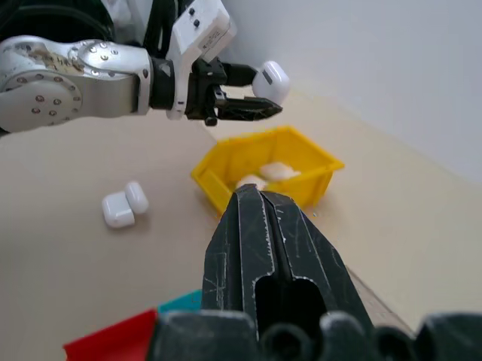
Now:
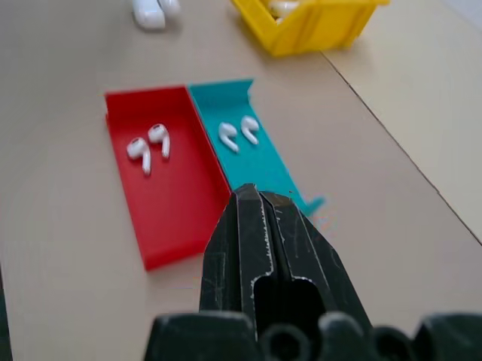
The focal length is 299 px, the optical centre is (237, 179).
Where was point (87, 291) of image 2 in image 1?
out of view
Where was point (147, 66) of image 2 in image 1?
[117, 271]
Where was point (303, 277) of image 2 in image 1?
on the gripper
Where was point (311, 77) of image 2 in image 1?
hidden
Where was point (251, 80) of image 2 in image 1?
hidden
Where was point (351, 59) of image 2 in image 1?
[321, 216]
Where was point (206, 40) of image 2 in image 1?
[177, 225]
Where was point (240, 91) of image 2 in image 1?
hidden
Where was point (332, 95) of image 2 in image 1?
hidden
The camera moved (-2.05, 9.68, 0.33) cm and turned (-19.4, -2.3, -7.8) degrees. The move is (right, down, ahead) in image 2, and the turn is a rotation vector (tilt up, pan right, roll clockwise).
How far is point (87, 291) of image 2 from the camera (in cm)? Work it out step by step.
In image 1: out of view, so can't triangulate
Depth ≈ 19.9 cm
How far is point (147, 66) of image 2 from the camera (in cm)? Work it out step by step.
In image 1: (117, 271)
Lens distortion: small
Corrected for the turn = (117, 271) rotated by (19.4, 2.3, 7.8) degrees = (131, 151)
Shift in y = 151 - 66 = 85 px
Pixels from centre = 151 - 179 = -28 px
Depth = (focal length * move down - pixels from centre * move ahead) / shift = (299 * 9.68 - (-28) * 0.33) / 85 = (2894.32 - (-9.24)) / 85 = 2903.56 / 85 = 34.2 cm
